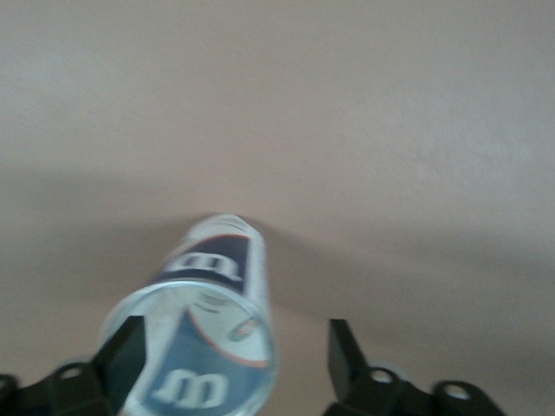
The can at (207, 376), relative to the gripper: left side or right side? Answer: In this image, the can at (207, 376) sits on the gripper's left.
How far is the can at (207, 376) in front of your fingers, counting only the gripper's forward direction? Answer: The approach-axis offset between the TCP and the can at (207, 376) is 0.020m.
